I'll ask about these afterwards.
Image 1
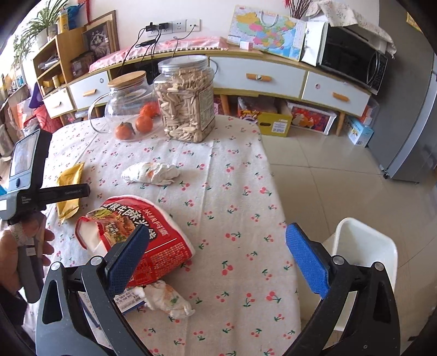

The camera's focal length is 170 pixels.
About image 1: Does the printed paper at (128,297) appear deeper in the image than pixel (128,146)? no
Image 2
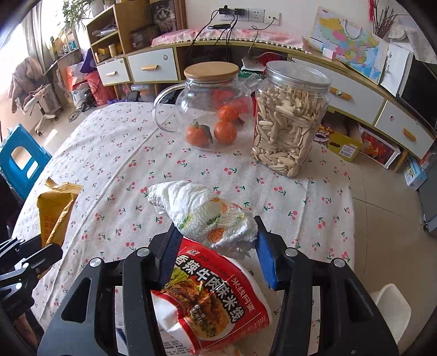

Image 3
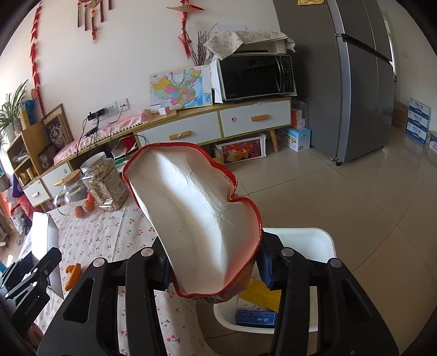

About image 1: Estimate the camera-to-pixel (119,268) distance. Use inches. About 2.6 inches.
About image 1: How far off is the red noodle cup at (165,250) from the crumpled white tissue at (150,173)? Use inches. About 4.7 inches, straight-line.
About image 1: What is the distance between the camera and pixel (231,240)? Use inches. Its depth is about 7.6 inches.
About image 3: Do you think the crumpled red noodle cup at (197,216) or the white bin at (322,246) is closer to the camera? The crumpled red noodle cup sits closer.
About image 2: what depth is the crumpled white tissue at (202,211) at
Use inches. 4.0 inches.
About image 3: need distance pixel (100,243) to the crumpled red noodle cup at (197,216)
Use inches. Approximately 14.5 inches.
